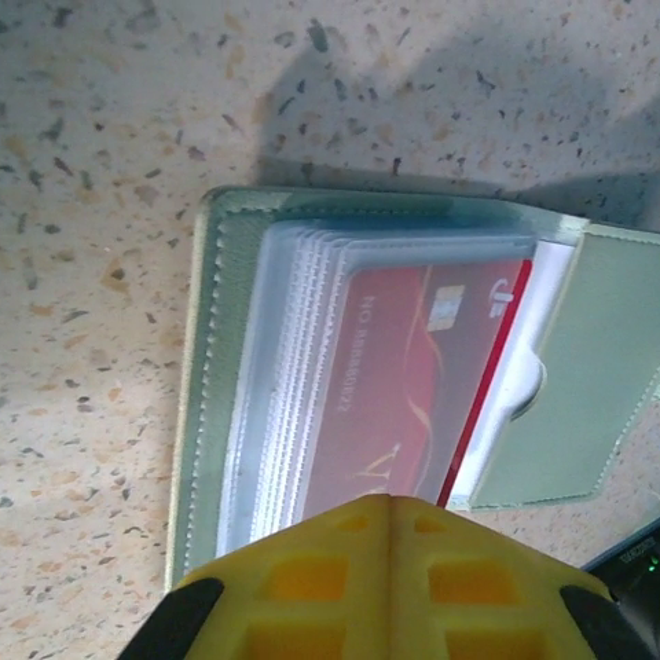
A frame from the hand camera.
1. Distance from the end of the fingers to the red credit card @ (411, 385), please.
I'd put it at 1.4 inches.
